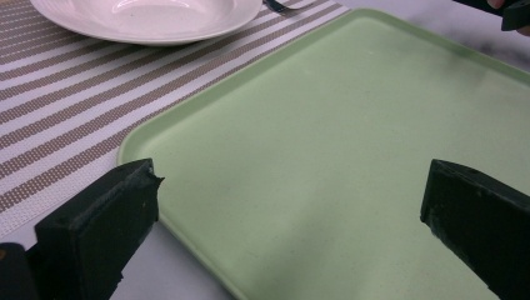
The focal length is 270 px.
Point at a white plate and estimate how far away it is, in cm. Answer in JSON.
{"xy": [146, 21], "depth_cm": 27.9}
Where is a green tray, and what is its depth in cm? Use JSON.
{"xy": [293, 153], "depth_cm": 19.8}
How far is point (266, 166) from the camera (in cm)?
18.8
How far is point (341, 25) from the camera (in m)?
0.337
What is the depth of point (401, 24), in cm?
35.5
